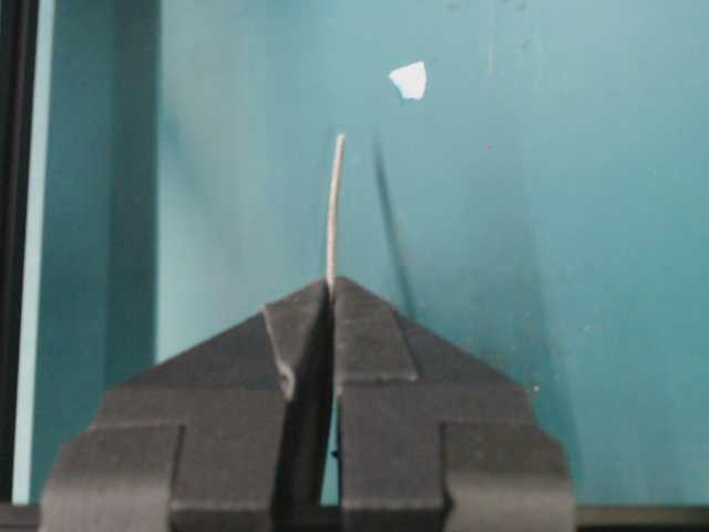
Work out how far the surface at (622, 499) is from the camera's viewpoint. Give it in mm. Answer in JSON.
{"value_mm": 175}
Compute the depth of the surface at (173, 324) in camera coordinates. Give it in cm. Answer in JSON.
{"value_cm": 19.5}
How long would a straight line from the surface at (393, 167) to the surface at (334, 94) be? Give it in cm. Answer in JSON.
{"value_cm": 2.8}
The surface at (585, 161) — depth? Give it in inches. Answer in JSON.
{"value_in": 7.6}
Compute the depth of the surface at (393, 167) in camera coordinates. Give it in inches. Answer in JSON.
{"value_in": 7.8}
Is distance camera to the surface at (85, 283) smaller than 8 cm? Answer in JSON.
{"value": false}
